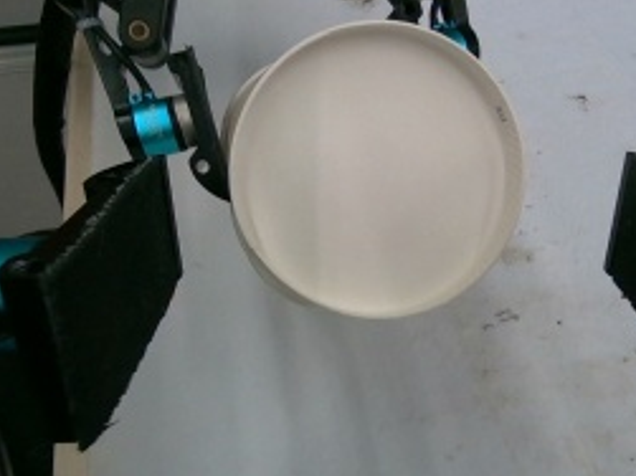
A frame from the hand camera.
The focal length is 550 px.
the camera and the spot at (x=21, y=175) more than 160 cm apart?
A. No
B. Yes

A.

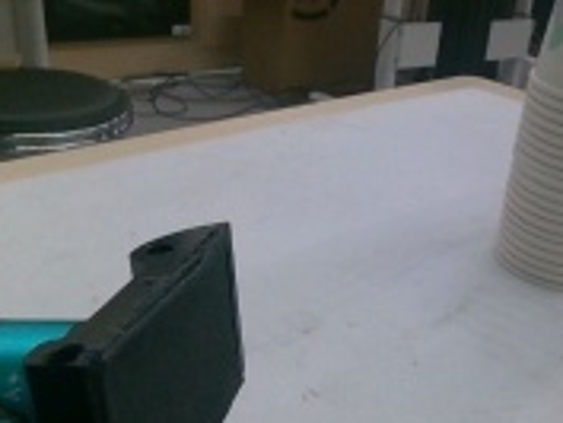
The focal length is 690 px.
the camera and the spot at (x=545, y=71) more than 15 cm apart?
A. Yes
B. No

A.

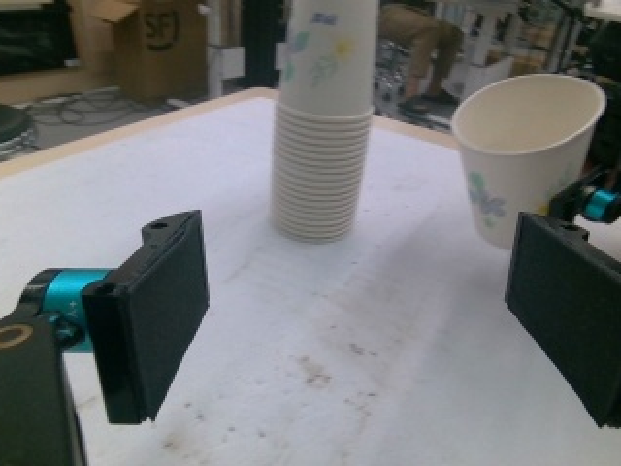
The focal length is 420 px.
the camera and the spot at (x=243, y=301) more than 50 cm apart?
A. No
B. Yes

A.

